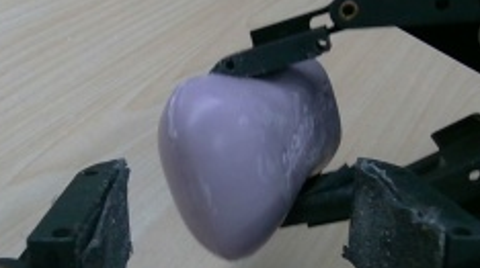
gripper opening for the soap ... 4.7 cm
